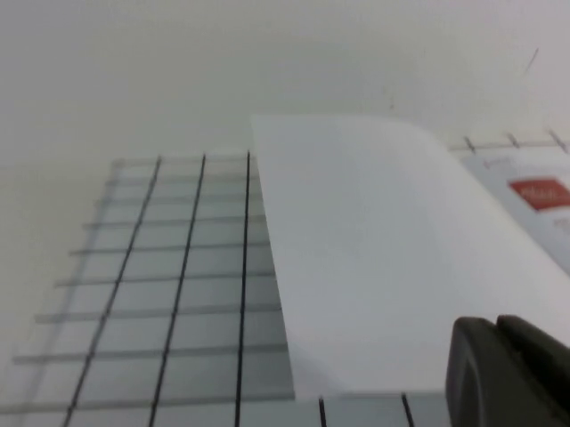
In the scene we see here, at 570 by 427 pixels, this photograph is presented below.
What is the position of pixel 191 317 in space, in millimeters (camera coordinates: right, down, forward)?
(-65, 70, 393)

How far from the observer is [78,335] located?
379 millimetres

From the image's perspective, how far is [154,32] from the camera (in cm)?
53.8

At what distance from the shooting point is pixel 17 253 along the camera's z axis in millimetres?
464

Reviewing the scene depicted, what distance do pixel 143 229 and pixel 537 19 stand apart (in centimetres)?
44.7

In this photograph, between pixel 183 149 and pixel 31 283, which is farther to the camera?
pixel 183 149

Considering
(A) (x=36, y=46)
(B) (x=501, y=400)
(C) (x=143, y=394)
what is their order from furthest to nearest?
(A) (x=36, y=46) > (C) (x=143, y=394) > (B) (x=501, y=400)

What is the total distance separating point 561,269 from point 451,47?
27.7cm

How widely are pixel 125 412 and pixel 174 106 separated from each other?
14.09 inches

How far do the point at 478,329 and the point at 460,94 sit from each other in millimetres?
548

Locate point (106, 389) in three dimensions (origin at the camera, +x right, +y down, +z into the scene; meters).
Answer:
(-0.109, 0.105, 0.338)

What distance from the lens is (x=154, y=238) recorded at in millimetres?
478

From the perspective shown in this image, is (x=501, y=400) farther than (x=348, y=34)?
No

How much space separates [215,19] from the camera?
0.54m

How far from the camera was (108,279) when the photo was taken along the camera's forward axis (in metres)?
0.43

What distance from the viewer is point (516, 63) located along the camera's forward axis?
582 millimetres

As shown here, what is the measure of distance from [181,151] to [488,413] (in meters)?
0.57

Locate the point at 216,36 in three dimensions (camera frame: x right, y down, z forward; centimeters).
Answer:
(-6.5, -18.6, 54.6)

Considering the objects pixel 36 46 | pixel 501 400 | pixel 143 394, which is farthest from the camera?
pixel 36 46

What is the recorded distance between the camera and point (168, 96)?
0.58 meters

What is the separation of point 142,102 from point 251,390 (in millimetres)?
365

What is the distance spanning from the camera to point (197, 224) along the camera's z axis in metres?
0.50

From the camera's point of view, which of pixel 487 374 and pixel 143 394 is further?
pixel 143 394
